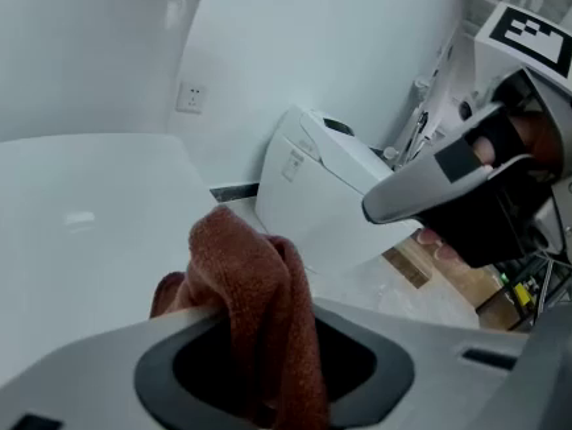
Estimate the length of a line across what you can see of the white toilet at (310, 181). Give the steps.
Real span ≈ 59.3 cm
Opposite edges: (270, 141), (381, 252)
Span in pixels = sqrt((381 - 270)^2 + (252 - 141)^2) = 157 px
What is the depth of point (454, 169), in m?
0.086
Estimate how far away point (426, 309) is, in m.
0.942
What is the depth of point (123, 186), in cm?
19.5
